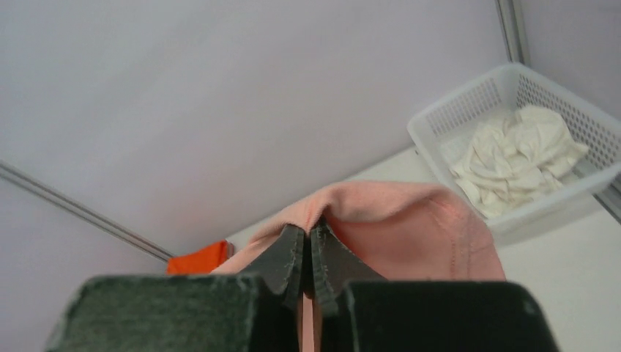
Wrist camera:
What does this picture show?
A dark gripper is at a piece of pink fabric on a pale surface, with a white basket of cream-white cloth nearby.

Is distance camera to the point @ (516, 158) smaller than 100 cm? Write 1 for yes and 0 for no.
1

How much is the distance from the point @ (516, 158) to the spot at (250, 59) (centimeters)?
Estimated: 55.5 cm.

Which is at less depth: the spot at (311, 181) or the spot at (250, 59)?
The spot at (250, 59) is closer.

What is the true 3D distance from the spot at (455, 331) to the spot at (43, 252) (centimeters)?
The distance is about 107.1 cm.

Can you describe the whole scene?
A pale surface is seen at a tilt, with a dark two-sided gripper reaching in from the bottom edge over a pink cloth. A white perforated basket holding crumpled cream-white fabric sits at the upper right. A small orange-red item lies to the left of the pink cloth, next to a plain light-coloured panel.

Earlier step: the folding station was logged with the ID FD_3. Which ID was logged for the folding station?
The folding station's logged ID was FD_3.

